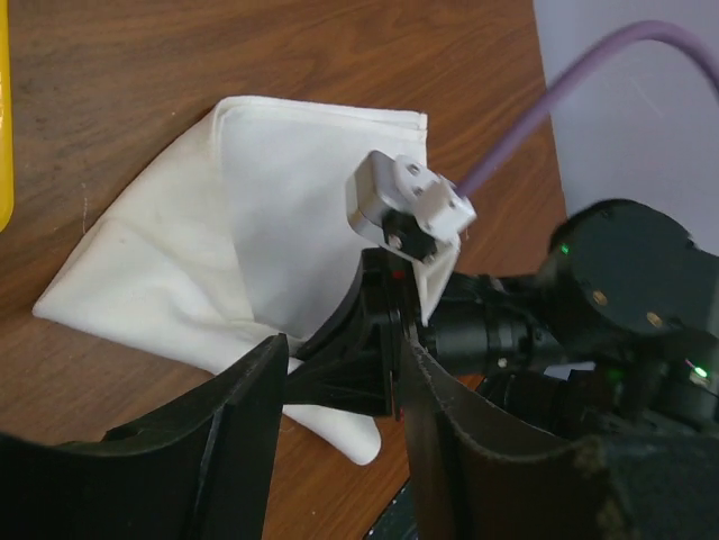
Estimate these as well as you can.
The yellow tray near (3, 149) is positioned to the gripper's left.
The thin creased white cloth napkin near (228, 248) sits 0.147 meters from the gripper's fingertips.
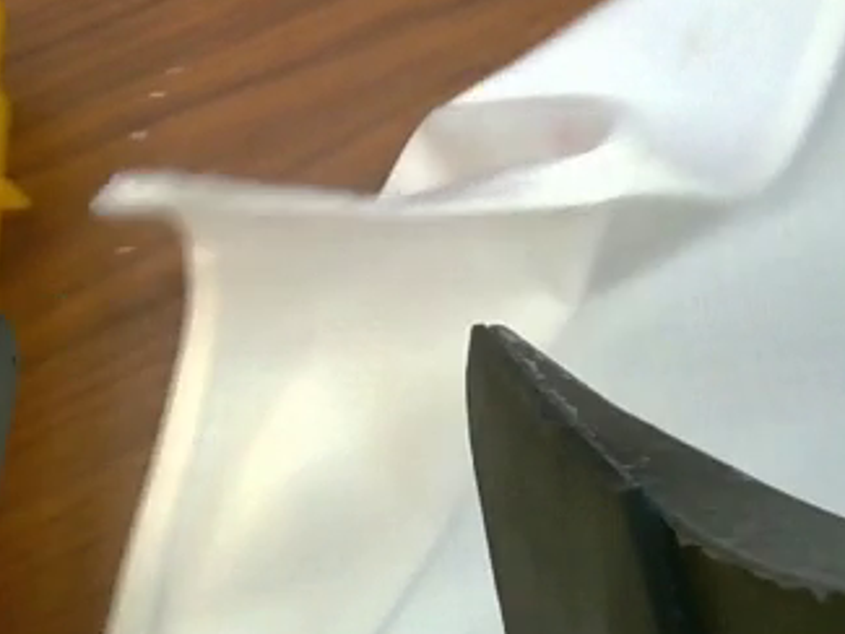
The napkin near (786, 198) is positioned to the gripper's right.
